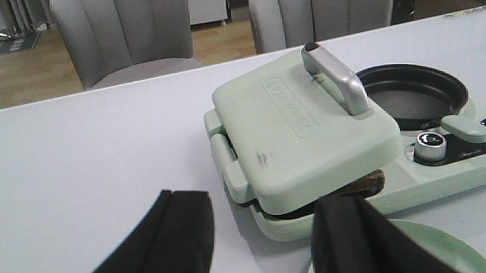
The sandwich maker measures 167 mm across.
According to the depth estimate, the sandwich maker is 467 mm from the camera.
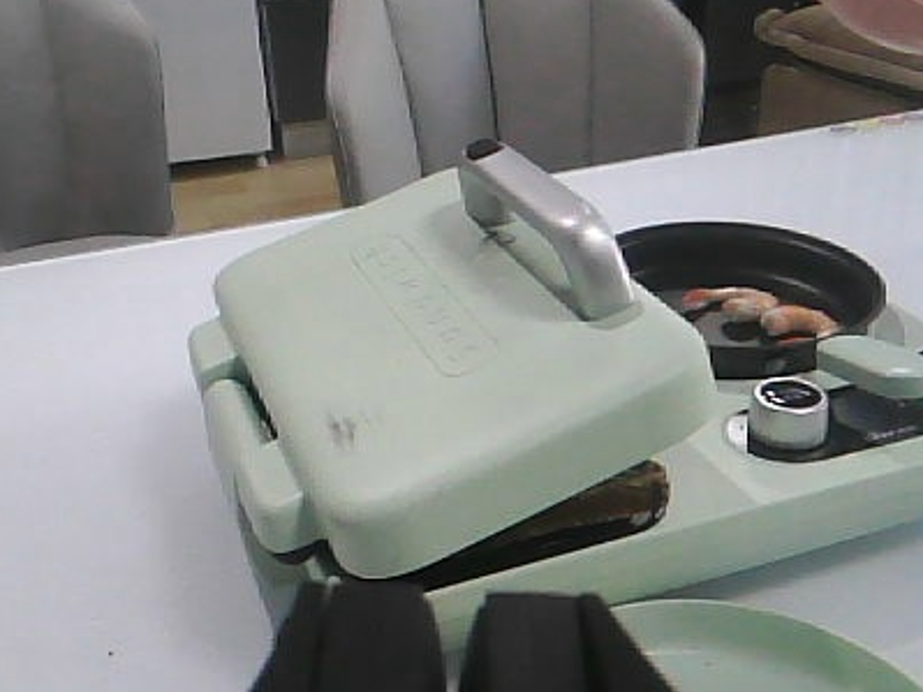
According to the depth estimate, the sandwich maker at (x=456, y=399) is 439 mm from the camera.
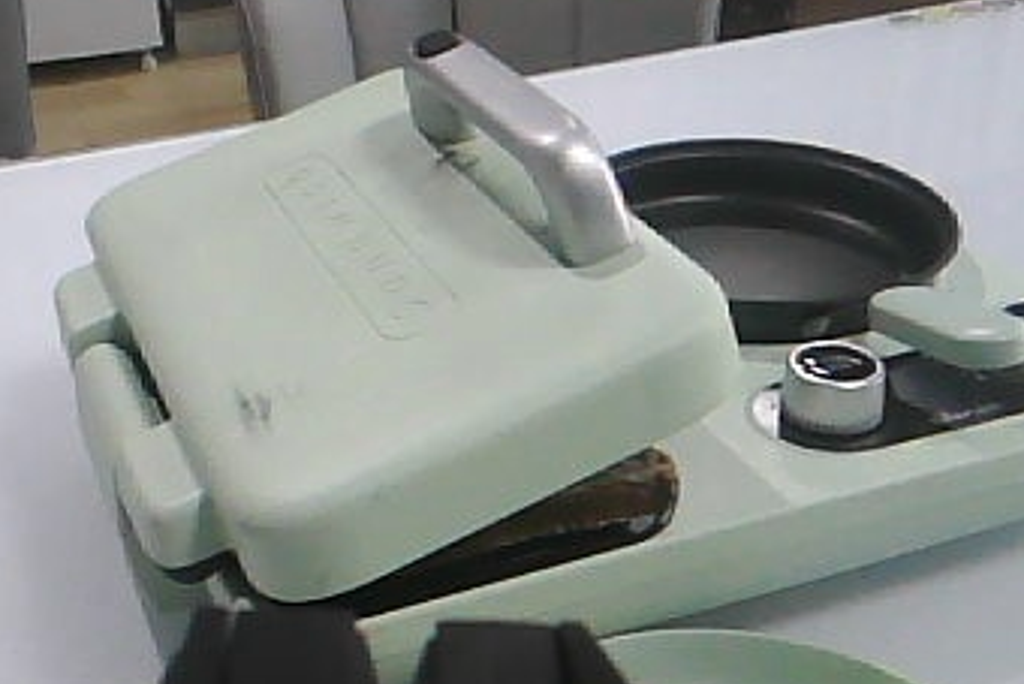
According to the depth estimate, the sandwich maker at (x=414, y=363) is 441 mm from the camera.
